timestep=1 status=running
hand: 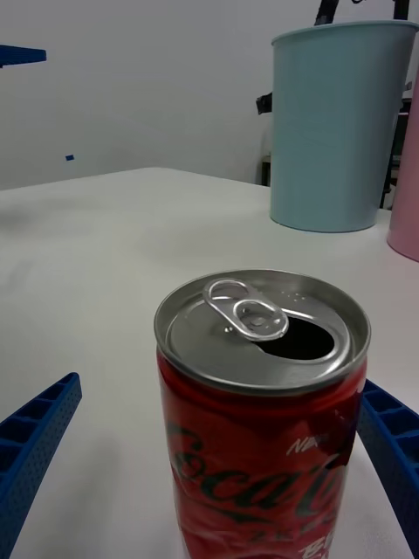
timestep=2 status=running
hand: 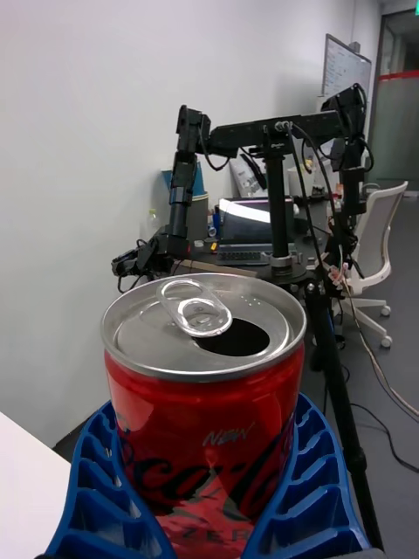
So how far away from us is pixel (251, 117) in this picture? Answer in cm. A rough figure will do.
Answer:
238
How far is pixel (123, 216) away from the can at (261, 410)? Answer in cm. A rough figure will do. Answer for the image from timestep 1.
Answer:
51
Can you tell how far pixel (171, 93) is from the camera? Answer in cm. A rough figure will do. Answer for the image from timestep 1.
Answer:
150
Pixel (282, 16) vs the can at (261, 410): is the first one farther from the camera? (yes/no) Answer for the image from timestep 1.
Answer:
Yes
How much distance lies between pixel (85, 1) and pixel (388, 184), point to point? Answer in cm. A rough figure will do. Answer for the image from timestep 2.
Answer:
608
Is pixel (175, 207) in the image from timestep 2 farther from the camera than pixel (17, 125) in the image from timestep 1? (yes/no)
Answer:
No
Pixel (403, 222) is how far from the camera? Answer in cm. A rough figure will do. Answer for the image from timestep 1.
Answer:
36
